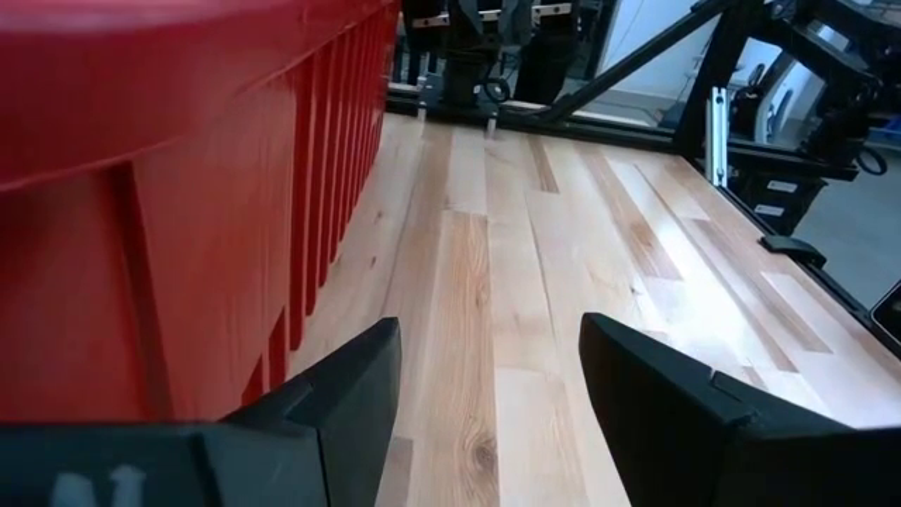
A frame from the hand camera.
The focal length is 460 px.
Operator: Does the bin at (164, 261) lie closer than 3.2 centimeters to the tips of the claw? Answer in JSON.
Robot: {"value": false}
